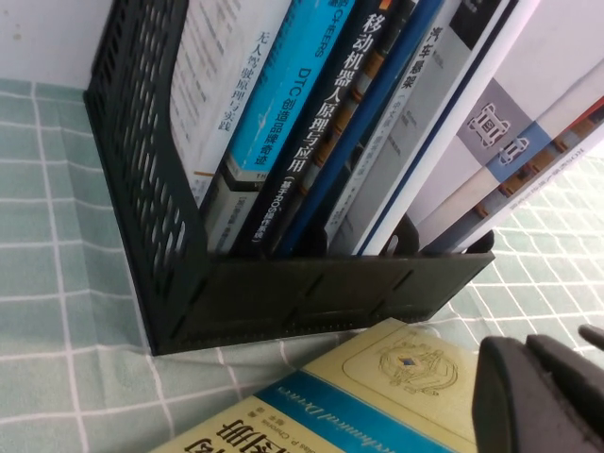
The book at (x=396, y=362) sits 380 millimetres from the camera.
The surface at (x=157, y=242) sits 363 millimetres from the camera.
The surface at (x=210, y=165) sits 320 millimetres from the camera.
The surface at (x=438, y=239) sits 435 millimetres from the camera.
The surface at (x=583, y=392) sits 92 millimetres from the camera.
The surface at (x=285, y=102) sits 283 millimetres from the camera.
